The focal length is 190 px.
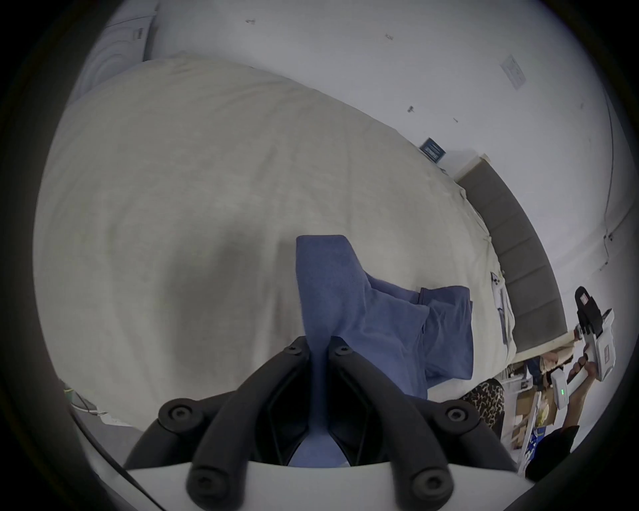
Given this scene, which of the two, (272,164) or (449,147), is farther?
(449,147)

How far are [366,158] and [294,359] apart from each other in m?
0.49

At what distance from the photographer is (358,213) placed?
1.039 feet

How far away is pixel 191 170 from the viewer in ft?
0.66

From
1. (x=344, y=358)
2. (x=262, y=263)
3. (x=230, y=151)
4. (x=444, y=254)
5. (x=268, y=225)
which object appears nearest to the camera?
(x=344, y=358)

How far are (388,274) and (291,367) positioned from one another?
0.25 m

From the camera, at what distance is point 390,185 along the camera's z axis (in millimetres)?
434

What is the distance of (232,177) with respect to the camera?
227mm

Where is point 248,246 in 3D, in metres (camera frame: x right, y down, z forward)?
(-0.079, -0.011, 0.200)

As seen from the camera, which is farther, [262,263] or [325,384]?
[262,263]

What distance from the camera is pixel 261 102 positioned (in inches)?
14.08

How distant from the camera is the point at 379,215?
0.35 meters

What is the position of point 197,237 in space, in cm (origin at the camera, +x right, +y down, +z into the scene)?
(-13.2, -2.0, 17.5)

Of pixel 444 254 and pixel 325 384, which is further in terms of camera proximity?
pixel 444 254

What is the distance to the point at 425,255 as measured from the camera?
37.4 centimetres

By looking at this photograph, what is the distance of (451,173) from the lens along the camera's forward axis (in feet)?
3.56

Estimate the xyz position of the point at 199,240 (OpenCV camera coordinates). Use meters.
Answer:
(-0.129, -0.016, 0.175)

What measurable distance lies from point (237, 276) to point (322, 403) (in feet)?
0.47

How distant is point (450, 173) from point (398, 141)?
672 millimetres

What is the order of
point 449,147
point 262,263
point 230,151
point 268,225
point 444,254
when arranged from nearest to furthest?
point 262,263, point 268,225, point 230,151, point 444,254, point 449,147

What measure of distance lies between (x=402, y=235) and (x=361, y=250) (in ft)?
0.44

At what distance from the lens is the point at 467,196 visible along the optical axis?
0.93 meters

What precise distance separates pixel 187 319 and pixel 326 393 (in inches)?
5.47
